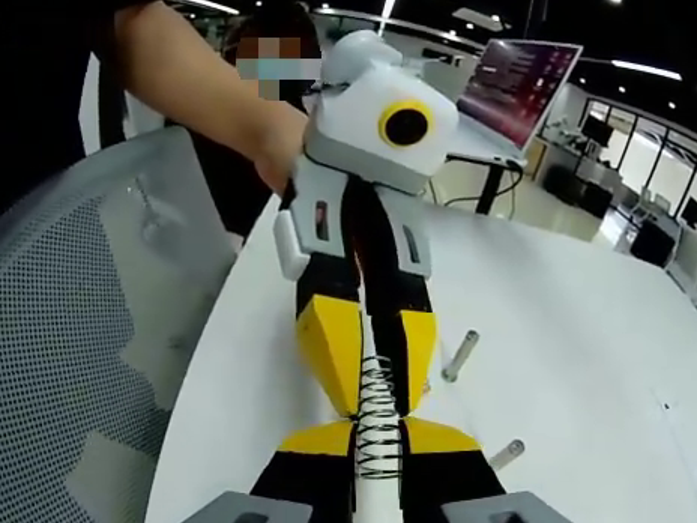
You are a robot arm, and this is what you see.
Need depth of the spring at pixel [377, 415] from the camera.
0.113 m

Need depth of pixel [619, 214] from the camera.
4.033 m

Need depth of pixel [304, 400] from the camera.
0.232 m

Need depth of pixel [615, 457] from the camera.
0.190 m

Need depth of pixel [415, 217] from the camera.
0.184 m

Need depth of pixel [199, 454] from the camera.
0.175 m

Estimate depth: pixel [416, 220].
0.183 m

